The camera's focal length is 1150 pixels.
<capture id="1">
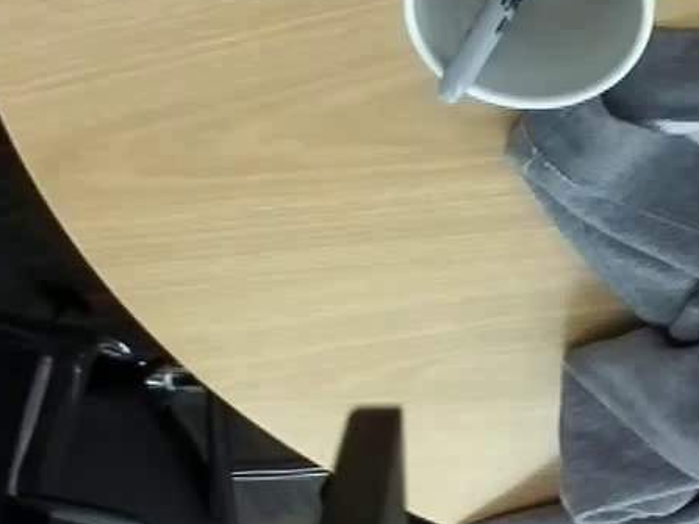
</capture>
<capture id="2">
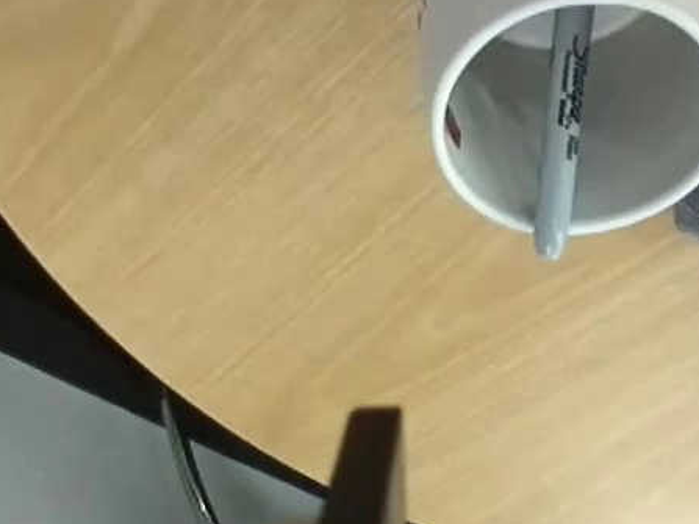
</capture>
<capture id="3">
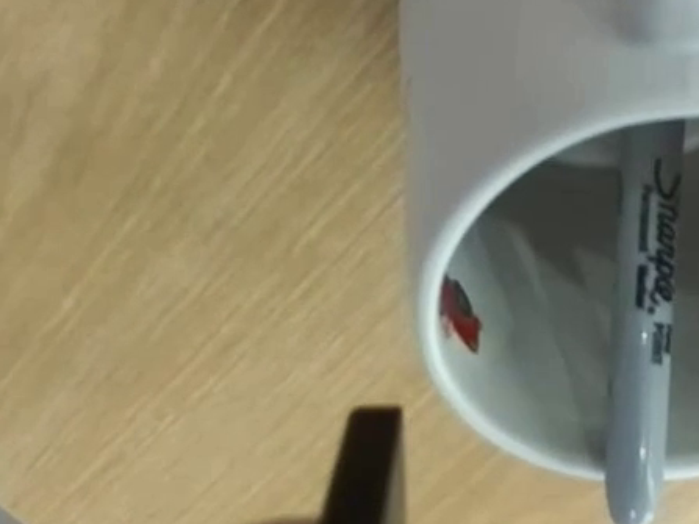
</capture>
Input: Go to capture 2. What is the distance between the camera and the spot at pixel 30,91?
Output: 46.3 cm
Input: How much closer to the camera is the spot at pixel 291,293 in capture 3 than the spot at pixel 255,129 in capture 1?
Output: 27.9 cm
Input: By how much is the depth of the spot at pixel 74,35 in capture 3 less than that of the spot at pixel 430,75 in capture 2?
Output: 4.7 cm
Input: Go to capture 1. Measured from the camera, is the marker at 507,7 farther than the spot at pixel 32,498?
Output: no
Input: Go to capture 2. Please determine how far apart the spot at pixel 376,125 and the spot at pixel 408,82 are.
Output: 2.5 cm
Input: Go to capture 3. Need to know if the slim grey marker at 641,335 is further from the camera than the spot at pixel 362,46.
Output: no
